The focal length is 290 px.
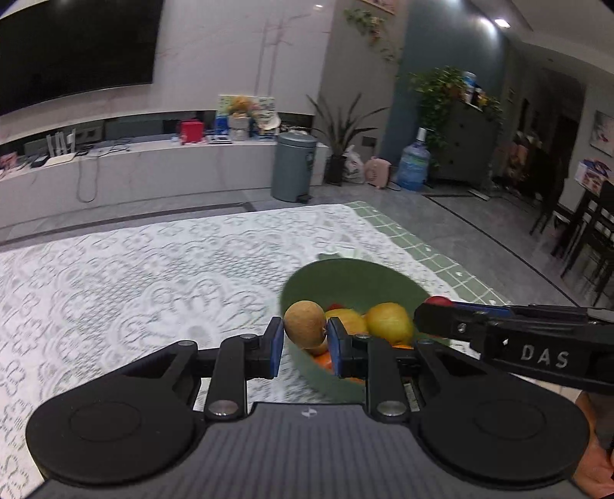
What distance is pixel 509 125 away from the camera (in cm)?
330.1

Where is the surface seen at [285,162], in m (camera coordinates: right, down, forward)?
(-0.135, -0.564, 1.659)

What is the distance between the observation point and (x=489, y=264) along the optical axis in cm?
156.2

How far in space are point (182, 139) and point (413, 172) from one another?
191.9 cm

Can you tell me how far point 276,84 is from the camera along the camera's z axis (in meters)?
1.756

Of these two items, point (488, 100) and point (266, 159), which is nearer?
point (266, 159)

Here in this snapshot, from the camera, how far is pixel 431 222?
6.274 feet

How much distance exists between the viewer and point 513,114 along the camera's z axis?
127.60 inches

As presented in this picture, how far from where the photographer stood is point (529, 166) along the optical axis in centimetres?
362.0

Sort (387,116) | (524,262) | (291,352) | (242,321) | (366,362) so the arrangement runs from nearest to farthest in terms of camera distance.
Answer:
(366,362) → (291,352) → (242,321) → (524,262) → (387,116)

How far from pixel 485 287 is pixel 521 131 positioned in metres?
5.003

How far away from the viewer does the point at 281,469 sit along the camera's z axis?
0.139 ft

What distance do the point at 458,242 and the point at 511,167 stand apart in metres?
3.434

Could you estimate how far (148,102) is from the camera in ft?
4.608

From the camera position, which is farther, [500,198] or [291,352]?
[500,198]

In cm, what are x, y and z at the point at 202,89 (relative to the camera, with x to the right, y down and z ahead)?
(-68.4, -108.1, 153.6)

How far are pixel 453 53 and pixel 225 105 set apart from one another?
7.961 ft

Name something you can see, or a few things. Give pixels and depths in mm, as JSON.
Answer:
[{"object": "small tan round fruit", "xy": [304, 324], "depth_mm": 149}, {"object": "green bowl", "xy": [356, 270], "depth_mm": 385}]
